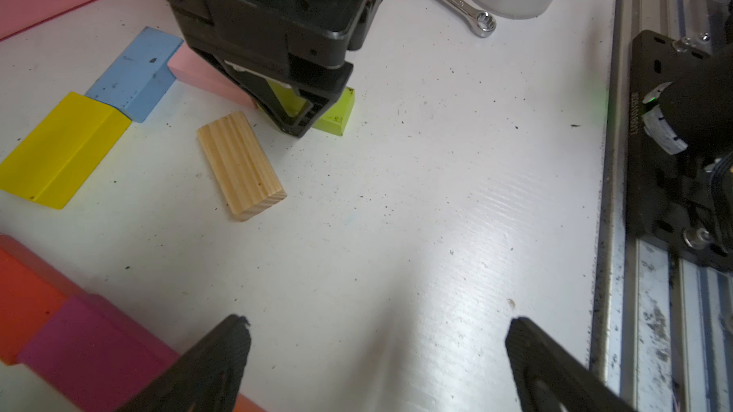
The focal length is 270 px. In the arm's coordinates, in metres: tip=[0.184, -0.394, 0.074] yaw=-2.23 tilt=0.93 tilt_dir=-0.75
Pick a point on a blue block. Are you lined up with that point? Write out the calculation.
Blue block: at (136, 80)
Going straight down, the gripper lands at: (368, 324)
Offset right in the picture ≈ -0.150 m
Offset up in the picture ≈ 0.130 m
Picture right, in the arm's axes = (cos(yaw), sin(yaw)) = (cos(-2.23), sin(-2.23)) = (-0.612, -0.790)
Picture up, in the arm's axes = (-sin(yaw), cos(yaw)) = (0.790, -0.612)
Move = offset right × picture right + offset up × picture up = -0.150 × (-0.612, -0.790) + 0.130 × (0.790, -0.612) = (0.195, 0.039) m
Target = tip + move = (0.184, -0.394) + (0.195, 0.039) = (0.379, -0.355) m
Distance to move = √(0.195² + 0.039²) = 0.199 m
Lined up (within 0.02 m)? 0.199 ≥ 0.02, so no
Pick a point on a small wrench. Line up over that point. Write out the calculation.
Small wrench: at (481, 21)
Going straight down, the gripper lands at: (368, 324)
Offset right in the picture ≈ 0.096 m
Offset up in the picture ≈ 0.222 m
Picture right, in the arm's axes = (cos(yaw), sin(yaw)) = (cos(-2.23), sin(-2.23)) = (-0.612, -0.790)
Picture up, in the arm's axes = (-sin(yaw), cos(yaw)) = (0.790, -0.612)
Move = offset right × picture right + offset up × picture up = 0.096 × (-0.612, -0.790) + 0.222 × (0.790, -0.612) = (0.117, -0.212) m
Target = tip + move = (0.184, -0.394) + (0.117, -0.212) = (0.301, -0.606) m
Distance to move = √(0.117² + (-0.212)²) = 0.242 m
Lined up before the move (within 0.02 m)? 0.242 ≥ 0.02, so no
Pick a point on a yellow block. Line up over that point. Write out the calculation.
Yellow block: at (84, 143)
Going straight down, the gripper lands at: (368, 324)
Offset right in the picture ≈ -0.164 m
Offset up in the picture ≈ 0.087 m
Picture right, in the arm's axes = (cos(yaw), sin(yaw)) = (cos(-2.23), sin(-2.23)) = (-0.612, -0.790)
Picture up, in the arm's axes = (-sin(yaw), cos(yaw)) = (0.790, -0.612)
Move = offset right × picture right + offset up × picture up = -0.164 × (-0.612, -0.790) + 0.087 × (0.790, -0.612) = (0.169, 0.076) m
Target = tip + move = (0.184, -0.394) + (0.169, 0.076) = (0.353, -0.318) m
Distance to move = √(0.169² + 0.076²) = 0.185 m
Lined up before the move (within 0.02 m)? 0.185 ≥ 0.02, so no
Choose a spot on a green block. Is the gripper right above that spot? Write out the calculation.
Green block: at (334, 120)
Going straight down, the gripper lands at: (368, 324)
Offset right in the picture ≈ -0.025 m
Offset up in the picture ≈ 0.112 m
Picture right, in the arm's axes = (cos(yaw), sin(yaw)) = (cos(-2.23), sin(-2.23)) = (-0.612, -0.790)
Picture up, in the arm's axes = (-sin(yaw), cos(yaw)) = (0.790, -0.612)
Move = offset right × picture right + offset up × picture up = -0.025 × (-0.612, -0.790) + 0.112 × (0.790, -0.612) = (0.104, -0.049) m
Target = tip + move = (0.184, -0.394) + (0.104, -0.049) = (0.288, -0.443) m
Distance to move = √(0.104² + (-0.049)²) = 0.115 m
Lined up (within 0.02 m)? 0.115 ≥ 0.02, so no
